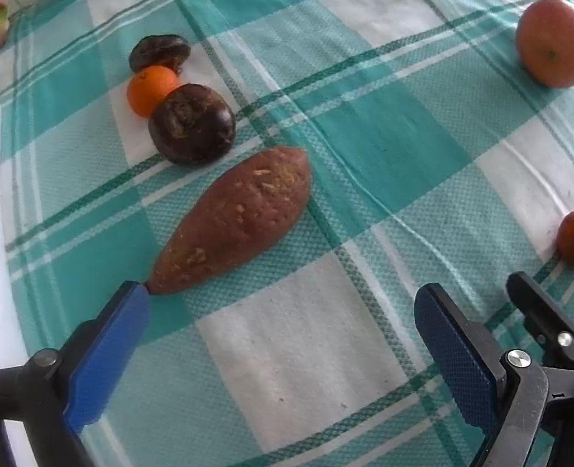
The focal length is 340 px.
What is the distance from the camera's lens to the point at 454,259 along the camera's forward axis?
0.542 feet

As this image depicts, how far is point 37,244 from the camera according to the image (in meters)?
0.183

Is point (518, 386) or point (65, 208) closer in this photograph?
point (518, 386)

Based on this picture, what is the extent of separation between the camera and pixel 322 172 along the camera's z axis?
0.598 feet

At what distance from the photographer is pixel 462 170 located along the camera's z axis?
7.01 inches

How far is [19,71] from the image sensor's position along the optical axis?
23.7 cm

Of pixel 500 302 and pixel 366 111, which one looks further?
pixel 366 111

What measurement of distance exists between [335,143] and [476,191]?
86mm

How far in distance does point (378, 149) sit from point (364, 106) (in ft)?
0.100

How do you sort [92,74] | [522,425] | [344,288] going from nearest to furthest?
[522,425], [344,288], [92,74]

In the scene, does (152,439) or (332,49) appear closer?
(152,439)

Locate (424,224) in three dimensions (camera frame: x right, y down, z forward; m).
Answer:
(0.072, -0.003, 0.171)

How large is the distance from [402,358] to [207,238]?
0.107 m

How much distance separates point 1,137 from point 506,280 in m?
0.383

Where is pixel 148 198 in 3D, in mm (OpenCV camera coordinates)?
(-80, -19, 187)

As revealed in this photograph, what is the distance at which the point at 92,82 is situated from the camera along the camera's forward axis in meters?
0.219

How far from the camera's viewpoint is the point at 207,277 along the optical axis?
0.154 metres

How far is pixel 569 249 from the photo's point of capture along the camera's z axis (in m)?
0.149

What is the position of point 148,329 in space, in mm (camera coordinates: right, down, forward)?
(-71, 52, 166)

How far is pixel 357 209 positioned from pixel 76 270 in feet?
0.541

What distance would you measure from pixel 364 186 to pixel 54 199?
19.7 centimetres

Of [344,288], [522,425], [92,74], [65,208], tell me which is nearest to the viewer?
[522,425]

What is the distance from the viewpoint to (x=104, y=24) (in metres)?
0.240
